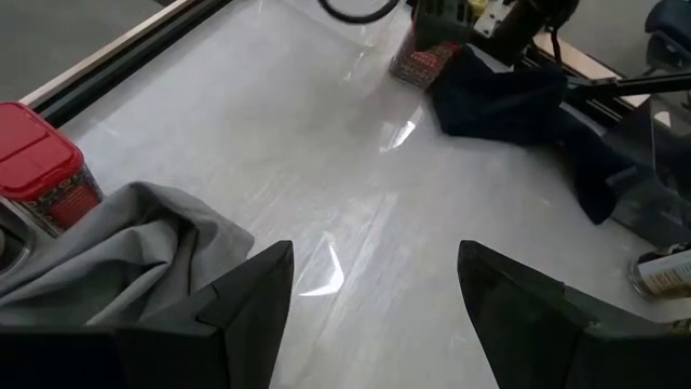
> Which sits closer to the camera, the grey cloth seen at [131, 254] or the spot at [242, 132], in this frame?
The grey cloth seen at [131, 254]
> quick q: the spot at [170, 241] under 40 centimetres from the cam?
Yes
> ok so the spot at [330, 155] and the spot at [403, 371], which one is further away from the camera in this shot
The spot at [330, 155]
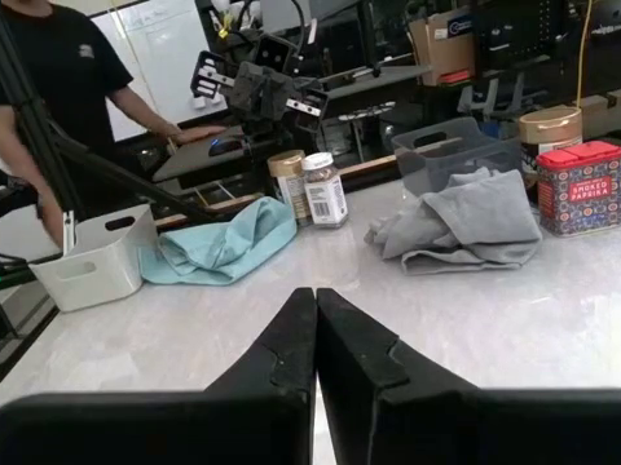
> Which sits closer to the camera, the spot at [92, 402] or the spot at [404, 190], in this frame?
The spot at [92, 402]
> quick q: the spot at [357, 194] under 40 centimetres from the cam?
No
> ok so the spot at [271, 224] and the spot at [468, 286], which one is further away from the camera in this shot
The spot at [271, 224]
